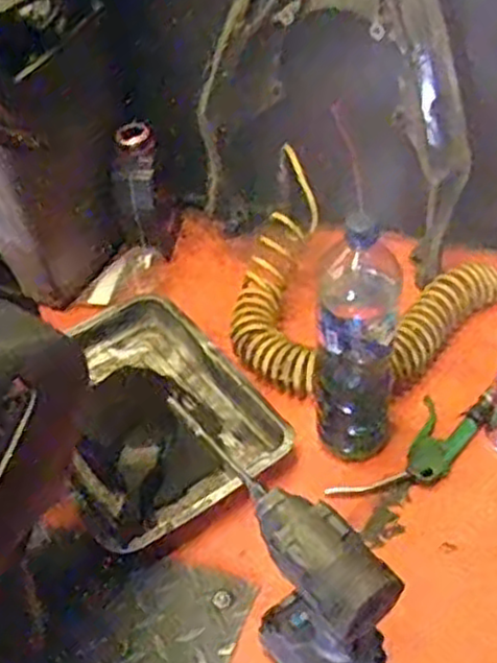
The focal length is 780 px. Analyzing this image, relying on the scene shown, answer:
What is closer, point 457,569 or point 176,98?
point 457,569

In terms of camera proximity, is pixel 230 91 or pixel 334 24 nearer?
pixel 334 24

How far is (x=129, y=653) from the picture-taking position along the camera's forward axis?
76.0 centimetres

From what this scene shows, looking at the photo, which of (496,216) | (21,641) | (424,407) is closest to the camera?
(21,641)

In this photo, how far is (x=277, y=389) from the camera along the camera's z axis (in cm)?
96.6

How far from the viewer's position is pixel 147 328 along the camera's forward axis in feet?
3.427

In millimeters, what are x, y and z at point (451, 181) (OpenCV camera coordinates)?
(260, -191, 1007)

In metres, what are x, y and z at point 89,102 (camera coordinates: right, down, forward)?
(-0.204, -0.293, 1.056)

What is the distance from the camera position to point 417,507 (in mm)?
853

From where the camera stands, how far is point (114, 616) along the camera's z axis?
2.564 feet

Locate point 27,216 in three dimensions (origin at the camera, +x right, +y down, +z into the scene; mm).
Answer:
(-285, -147, 1050)

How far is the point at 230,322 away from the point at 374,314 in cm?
30.7

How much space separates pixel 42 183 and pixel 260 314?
1.084 feet

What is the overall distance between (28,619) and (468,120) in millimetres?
737

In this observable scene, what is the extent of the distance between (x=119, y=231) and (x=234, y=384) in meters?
0.302

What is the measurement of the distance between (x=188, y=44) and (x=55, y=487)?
610 millimetres

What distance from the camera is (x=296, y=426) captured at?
0.928 meters

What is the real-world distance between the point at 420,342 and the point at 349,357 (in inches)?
8.60

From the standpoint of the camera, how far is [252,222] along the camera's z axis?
1190mm

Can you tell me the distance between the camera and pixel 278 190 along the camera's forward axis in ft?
3.780

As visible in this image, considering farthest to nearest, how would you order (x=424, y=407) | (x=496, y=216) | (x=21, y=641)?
(x=496, y=216) → (x=424, y=407) → (x=21, y=641)

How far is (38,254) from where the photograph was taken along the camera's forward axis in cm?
107.4
